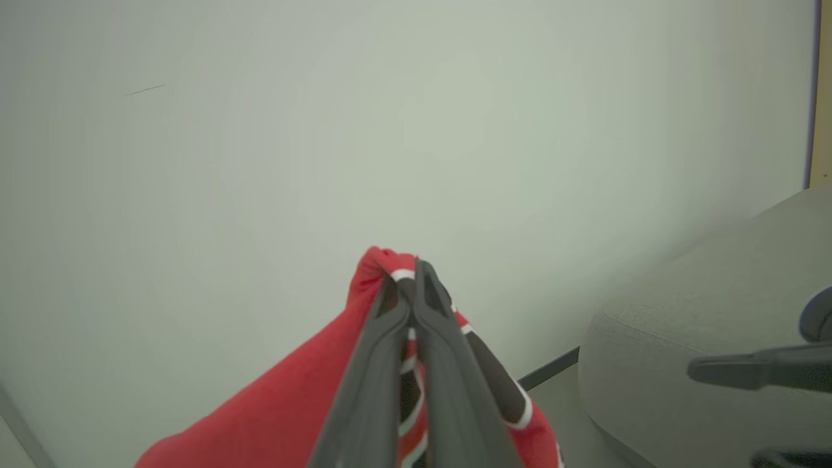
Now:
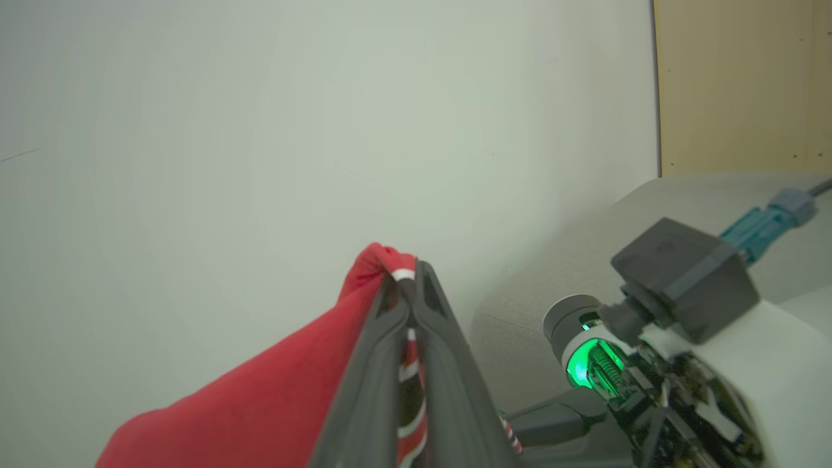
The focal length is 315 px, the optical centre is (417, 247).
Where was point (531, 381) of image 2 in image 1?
[674, 411]
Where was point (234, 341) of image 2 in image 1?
[324, 312]
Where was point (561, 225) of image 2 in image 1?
[687, 230]
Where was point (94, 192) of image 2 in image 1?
[211, 143]
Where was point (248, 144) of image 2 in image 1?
[360, 105]
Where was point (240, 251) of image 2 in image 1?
[341, 219]
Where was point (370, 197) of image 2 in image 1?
[477, 174]
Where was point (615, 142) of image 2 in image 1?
[762, 137]
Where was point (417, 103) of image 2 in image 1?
[540, 70]
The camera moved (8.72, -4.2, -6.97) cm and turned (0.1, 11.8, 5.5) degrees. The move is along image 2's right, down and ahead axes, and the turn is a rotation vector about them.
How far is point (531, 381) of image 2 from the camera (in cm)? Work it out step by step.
In image 1: (674, 411)
Lens distortion: too large to triangulate
Depth by eye ≈ 58.5 cm
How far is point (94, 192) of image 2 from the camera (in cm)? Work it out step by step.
In image 1: (211, 143)
Lens distortion: too large to triangulate
Depth by eye ≈ 50.3 cm
